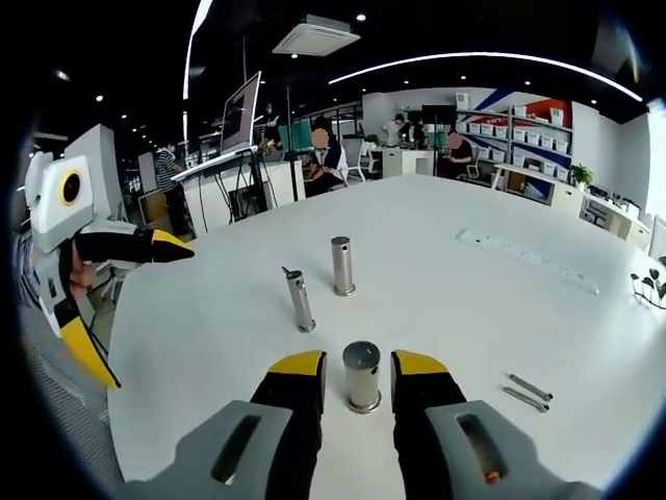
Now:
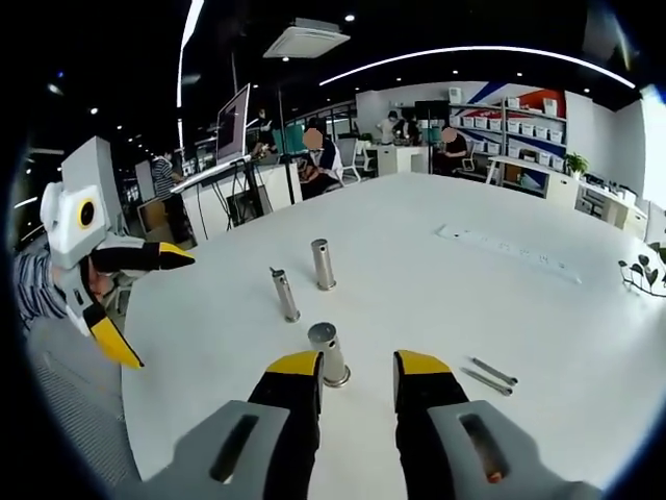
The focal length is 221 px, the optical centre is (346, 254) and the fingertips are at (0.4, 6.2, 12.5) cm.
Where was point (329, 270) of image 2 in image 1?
[349, 272]
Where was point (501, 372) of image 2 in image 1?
[537, 388]
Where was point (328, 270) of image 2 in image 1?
[347, 272]
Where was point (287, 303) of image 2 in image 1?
[302, 310]
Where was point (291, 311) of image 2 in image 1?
[306, 320]
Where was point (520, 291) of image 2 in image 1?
[545, 301]
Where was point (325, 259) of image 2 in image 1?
[345, 260]
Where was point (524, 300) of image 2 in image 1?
[550, 311]
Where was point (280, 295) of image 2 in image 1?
[294, 300]
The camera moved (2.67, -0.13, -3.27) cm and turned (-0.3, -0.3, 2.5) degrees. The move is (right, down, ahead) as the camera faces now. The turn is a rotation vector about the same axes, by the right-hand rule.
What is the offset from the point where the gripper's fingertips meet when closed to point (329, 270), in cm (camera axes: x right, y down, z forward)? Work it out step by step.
Same point in image 1: (349, 272)
Lens distortion: small
Without the rotation = (349, 272) rotated by (0.3, 0.3, -2.5) degrees = (351, 271)
Parallax in x = 351 − 329 = 22 px
Pixels from centre = 351 − 346 = 5 px
Depth = (focal length × move right − pixels from centre × move ahead) ÷ parallax = (221 × 2.67 − 5 × (-3.27)) ÷ 22 = (590.07 − (-16.35)) ÷ 22 = 606.42 ÷ 22 = 27.6 cm
Right of the camera = (x − centre x) × depth ÷ focal length = (329 − 346) × 27.6 ÷ 221 = -2.1 cm
Down from the camera = (y − centre y) × depth ÷ focal length = (270 − 254) × 27.6 ÷ 221 = 2.0 cm
From the fingertips = (right, down, depth) − fingertips = (-2.1, 2.0, 27.6) − (0.4, 6.2, 12.5) = (-2.5, -4.2, 15.1) cm
Would closing now pinch that exact spot? no
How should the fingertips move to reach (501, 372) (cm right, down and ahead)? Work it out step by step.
Same point in image 1: (537, 388)
Lens distortion: too large to triangulate
Depth by eye ≈ 14.2 cm
Right of the camera ≈ 14.0 cm
Down from the camera ≈ 10.6 cm
From the fingertips = (right, down, depth) − fingertips = (14.0, 10.6, 14.2) − (0.4, 6.2, 12.5) = (13.6, 4.4, 1.7) cm
Would closing now pinch that exact spot? no
